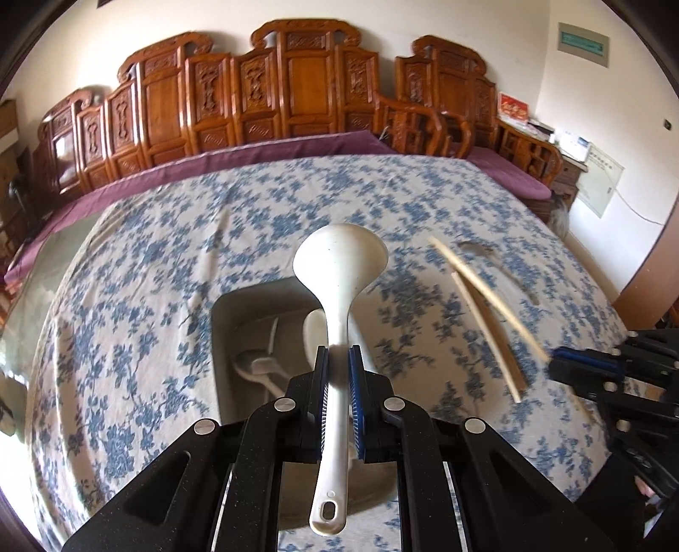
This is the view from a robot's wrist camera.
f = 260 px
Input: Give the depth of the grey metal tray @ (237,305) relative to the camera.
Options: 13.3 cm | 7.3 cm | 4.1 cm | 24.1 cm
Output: 24.1 cm
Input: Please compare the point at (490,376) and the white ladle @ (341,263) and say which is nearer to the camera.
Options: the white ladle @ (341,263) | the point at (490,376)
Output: the white ladle @ (341,263)
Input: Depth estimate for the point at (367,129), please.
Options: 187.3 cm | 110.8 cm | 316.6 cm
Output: 110.8 cm
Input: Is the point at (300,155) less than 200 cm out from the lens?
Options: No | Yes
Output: Yes
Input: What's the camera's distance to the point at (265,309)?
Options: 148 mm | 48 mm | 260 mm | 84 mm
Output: 260 mm
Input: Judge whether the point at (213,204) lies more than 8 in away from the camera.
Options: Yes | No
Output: Yes
